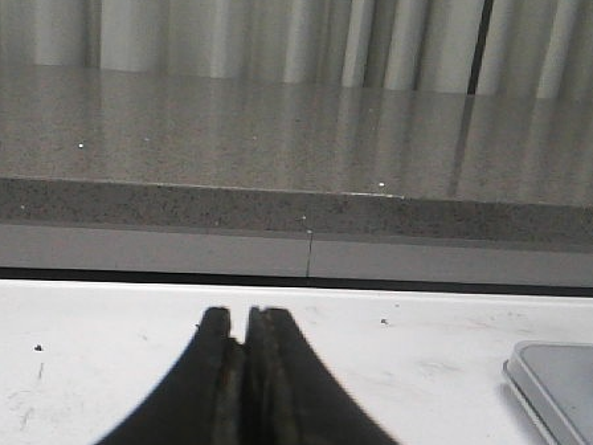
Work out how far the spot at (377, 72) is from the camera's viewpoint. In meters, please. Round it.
I'd estimate 1.19 meters.

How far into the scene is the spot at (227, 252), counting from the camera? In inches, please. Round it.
Depth: 24 inches.

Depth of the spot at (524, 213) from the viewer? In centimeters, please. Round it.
It's about 61 centimeters away.

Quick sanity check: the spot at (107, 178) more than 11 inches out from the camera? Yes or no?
yes

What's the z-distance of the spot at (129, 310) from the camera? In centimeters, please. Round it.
Somewhere near 54 centimeters.

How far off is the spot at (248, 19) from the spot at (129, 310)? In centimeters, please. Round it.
My estimate is 72 centimeters.

